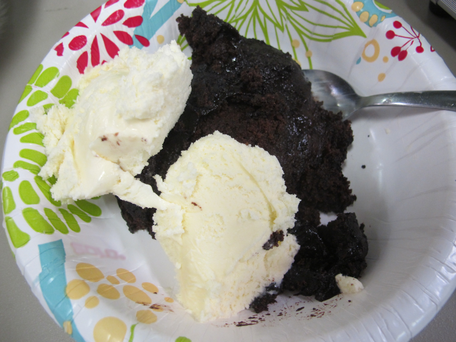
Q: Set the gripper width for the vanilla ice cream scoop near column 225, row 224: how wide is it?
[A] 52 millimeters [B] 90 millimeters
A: A
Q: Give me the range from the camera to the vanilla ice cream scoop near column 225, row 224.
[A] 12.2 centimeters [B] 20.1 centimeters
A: A
